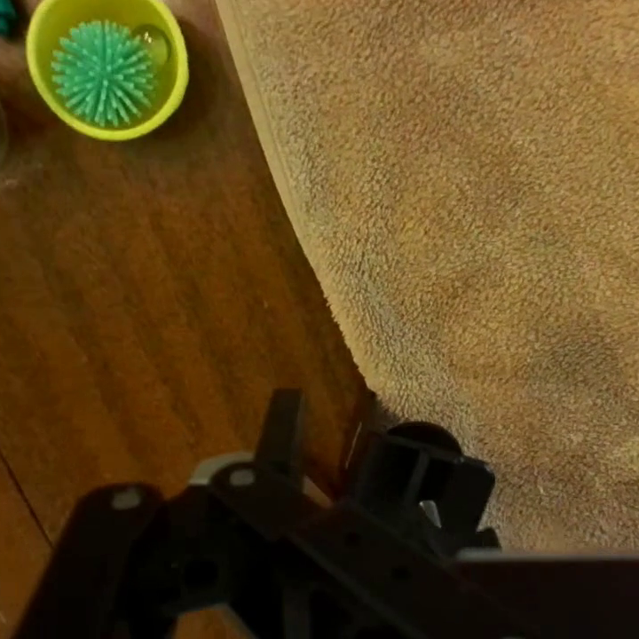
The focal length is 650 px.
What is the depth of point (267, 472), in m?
0.117
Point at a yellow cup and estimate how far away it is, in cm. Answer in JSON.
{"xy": [111, 133], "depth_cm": 25.1}
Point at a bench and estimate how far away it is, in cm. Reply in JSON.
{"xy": [161, 311], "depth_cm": 30.3}
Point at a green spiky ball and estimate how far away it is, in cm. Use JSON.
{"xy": [104, 75], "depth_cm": 24.7}
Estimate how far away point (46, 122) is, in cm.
28.1
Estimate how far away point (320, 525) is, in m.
0.094
